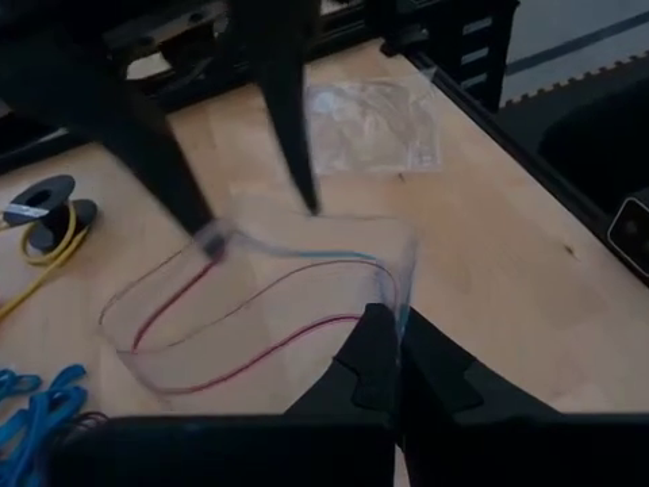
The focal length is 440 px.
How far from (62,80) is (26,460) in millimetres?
256

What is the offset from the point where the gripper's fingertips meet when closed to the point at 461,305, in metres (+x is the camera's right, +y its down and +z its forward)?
(0.078, 0.023, 0.193)

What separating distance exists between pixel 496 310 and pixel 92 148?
1.620 ft

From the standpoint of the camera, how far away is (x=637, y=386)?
24.1 cm

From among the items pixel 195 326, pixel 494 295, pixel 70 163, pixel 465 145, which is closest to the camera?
pixel 494 295

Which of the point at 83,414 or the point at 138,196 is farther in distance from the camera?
the point at 138,196

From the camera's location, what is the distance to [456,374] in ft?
0.22

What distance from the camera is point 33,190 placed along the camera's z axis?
43.8cm

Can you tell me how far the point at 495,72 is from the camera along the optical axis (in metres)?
0.66

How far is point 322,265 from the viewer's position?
352 millimetres

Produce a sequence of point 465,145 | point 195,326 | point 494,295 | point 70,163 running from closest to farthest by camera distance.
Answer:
point 494,295 → point 195,326 → point 465,145 → point 70,163

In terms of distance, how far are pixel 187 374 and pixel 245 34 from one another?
24.7 cm

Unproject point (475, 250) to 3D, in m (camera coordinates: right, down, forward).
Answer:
(0.116, 0.006, 0.327)

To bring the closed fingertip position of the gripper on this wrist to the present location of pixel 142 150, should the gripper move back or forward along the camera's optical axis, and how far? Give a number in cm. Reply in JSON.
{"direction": "forward", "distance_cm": 3.5}

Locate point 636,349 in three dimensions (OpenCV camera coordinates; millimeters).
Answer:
(193, 66, 254)

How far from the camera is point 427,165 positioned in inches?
15.51

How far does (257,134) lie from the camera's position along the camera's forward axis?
48.8cm

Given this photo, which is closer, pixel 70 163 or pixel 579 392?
pixel 579 392

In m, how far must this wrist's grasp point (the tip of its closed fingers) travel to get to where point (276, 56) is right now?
0.09

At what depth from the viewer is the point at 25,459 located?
0.28 meters

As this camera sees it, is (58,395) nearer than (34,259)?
Yes

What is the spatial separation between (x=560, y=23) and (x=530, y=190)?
196.7cm

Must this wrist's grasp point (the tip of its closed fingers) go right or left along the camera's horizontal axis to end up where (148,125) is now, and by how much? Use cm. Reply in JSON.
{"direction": "left", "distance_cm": 7.6}

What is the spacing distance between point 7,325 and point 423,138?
15.86 inches

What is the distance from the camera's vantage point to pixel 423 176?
38.9 cm

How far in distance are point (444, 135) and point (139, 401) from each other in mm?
341

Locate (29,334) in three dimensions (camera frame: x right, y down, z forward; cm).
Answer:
(-24.1, 7.5, 37.4)
